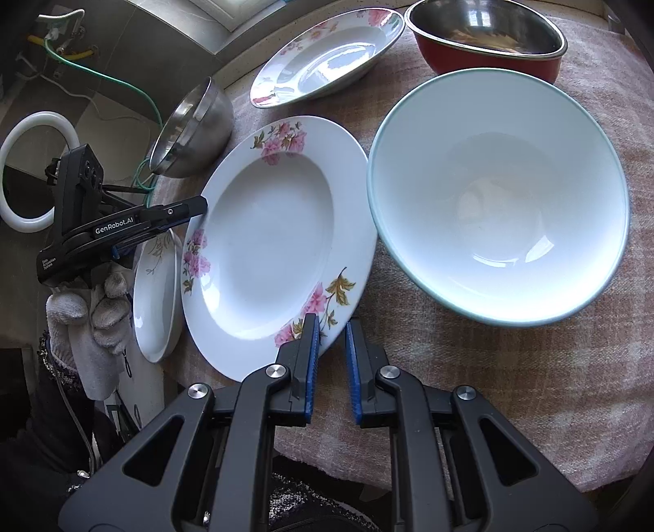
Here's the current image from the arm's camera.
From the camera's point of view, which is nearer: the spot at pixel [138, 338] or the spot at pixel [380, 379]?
The spot at pixel [380, 379].

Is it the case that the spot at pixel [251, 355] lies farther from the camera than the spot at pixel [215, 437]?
Yes.

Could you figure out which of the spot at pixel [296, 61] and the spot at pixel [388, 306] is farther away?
The spot at pixel [296, 61].

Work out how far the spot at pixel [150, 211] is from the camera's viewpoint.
About 0.159 metres.

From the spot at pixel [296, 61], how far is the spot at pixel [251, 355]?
About 0.323 metres.

